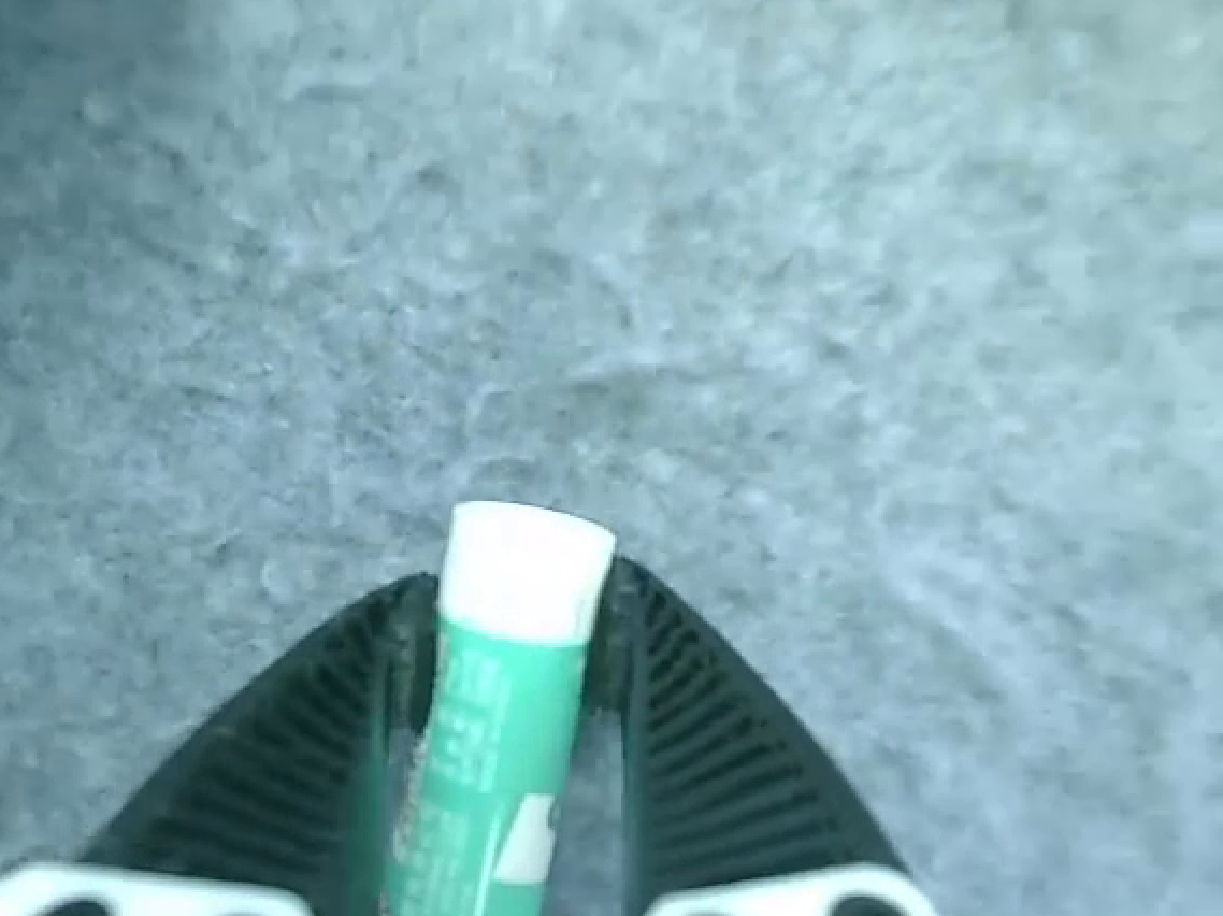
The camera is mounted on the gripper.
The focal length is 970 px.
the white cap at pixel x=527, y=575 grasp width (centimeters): 2
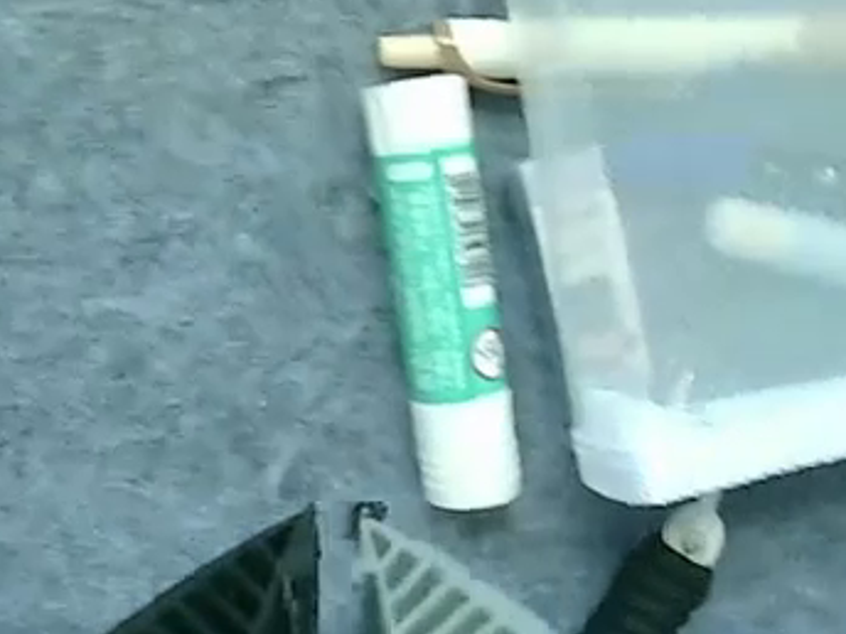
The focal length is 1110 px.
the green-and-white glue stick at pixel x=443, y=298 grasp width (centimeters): 2
